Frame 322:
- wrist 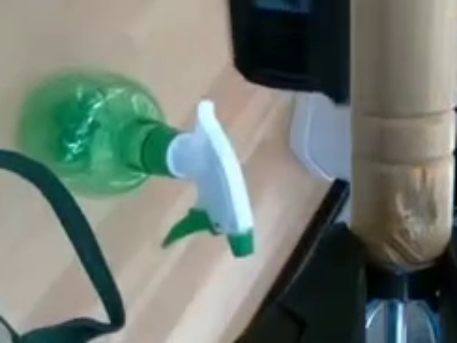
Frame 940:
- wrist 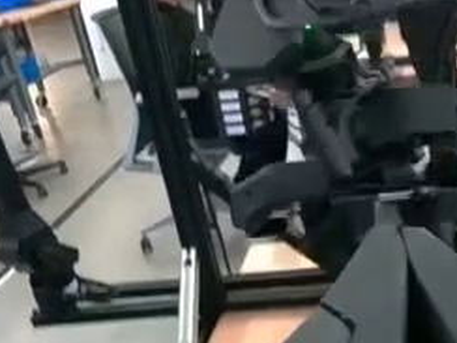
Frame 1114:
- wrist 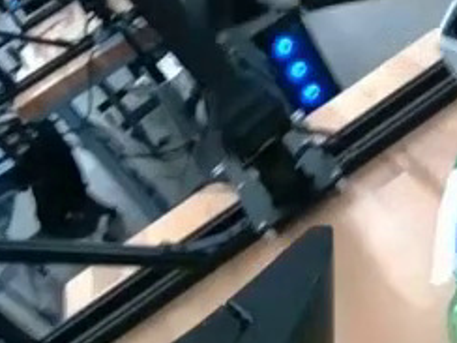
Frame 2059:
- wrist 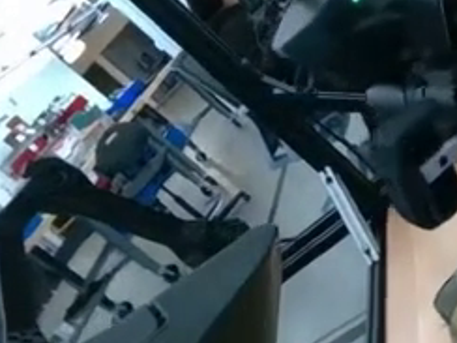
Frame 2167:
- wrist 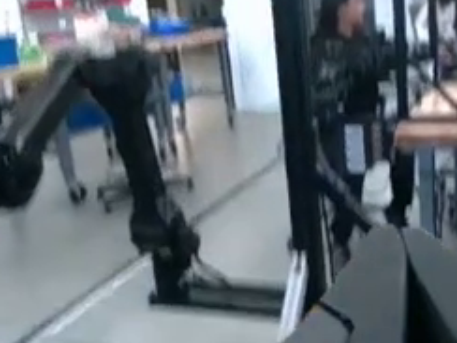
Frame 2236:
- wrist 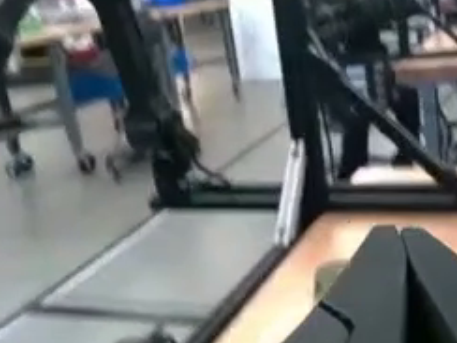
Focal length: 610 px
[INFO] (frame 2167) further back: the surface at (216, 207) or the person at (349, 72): the surface at (216, 207)
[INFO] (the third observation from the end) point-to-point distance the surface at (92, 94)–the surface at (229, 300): 574.2 cm
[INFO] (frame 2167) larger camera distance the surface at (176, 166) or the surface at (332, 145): the surface at (176, 166)
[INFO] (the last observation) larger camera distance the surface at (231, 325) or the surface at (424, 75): the surface at (424, 75)
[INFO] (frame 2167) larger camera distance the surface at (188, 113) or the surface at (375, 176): the surface at (188, 113)
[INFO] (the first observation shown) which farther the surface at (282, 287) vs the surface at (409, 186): the surface at (282, 287)
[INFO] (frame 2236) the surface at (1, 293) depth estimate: 290.7 cm
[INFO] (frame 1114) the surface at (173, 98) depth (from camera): 308.7 cm
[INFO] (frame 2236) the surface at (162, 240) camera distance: 312.1 cm
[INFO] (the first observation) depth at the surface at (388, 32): 8.3 cm
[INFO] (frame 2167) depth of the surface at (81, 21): 536.9 cm
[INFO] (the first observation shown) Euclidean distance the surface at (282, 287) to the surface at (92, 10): 37.1 cm
